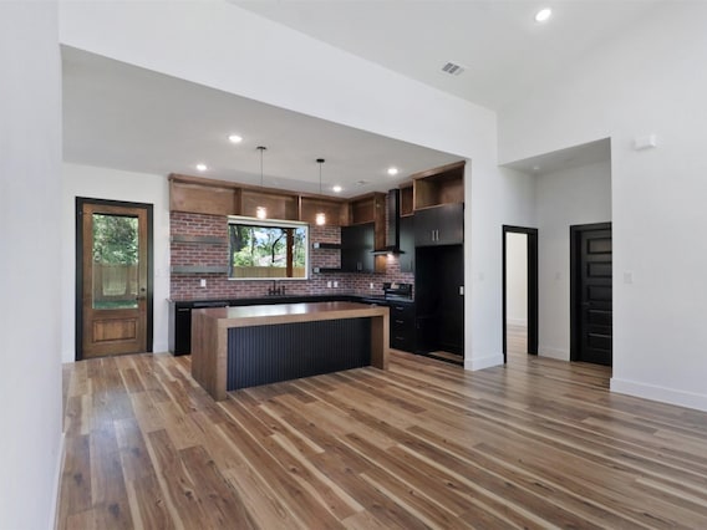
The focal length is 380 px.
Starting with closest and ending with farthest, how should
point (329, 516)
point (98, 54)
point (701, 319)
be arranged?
point (329, 516) → point (98, 54) → point (701, 319)

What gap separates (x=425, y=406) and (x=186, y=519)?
2.34m

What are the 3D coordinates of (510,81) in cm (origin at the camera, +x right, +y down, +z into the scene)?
(197, -230, 475)

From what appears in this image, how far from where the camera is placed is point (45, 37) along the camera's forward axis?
1687 millimetres

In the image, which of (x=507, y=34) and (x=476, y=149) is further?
(x=476, y=149)

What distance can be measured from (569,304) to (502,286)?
1104mm

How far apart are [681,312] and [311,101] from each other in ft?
14.0

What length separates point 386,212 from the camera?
7.04m

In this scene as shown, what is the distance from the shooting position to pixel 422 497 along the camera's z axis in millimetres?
2221

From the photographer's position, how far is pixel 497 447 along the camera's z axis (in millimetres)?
2868

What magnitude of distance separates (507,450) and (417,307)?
330 cm

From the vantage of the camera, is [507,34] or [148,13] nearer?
[148,13]

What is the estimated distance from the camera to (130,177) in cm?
568

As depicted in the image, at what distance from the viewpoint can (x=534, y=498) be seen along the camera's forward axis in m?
2.24

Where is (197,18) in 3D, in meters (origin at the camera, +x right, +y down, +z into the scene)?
(-1.23, -1.93, 2.91)

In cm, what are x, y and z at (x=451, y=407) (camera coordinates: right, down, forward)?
(95, 139, 369)

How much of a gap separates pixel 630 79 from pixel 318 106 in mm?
3521

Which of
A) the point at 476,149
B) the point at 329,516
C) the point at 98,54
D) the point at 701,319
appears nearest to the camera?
the point at 329,516

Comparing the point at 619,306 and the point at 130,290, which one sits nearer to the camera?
the point at 619,306

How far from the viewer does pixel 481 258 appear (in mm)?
5302

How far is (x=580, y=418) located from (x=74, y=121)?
5.64 meters

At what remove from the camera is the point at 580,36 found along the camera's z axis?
167 inches

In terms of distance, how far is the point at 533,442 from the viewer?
2964 millimetres
